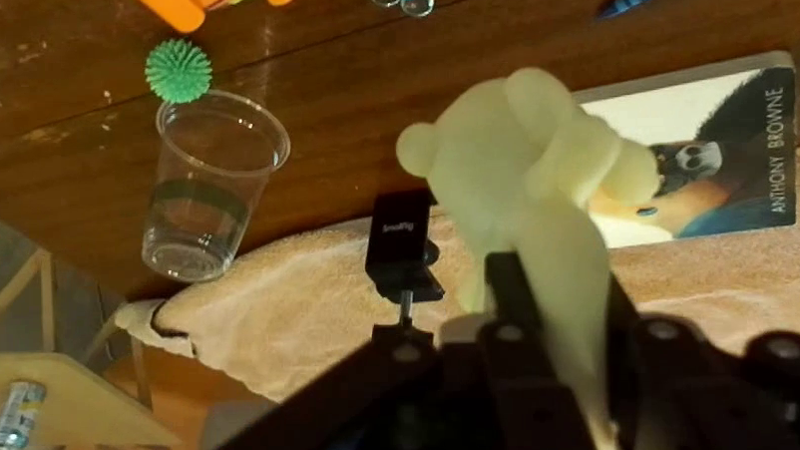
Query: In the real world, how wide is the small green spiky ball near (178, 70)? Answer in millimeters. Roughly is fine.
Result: 39 mm
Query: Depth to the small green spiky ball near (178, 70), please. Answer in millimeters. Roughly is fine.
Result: 439 mm
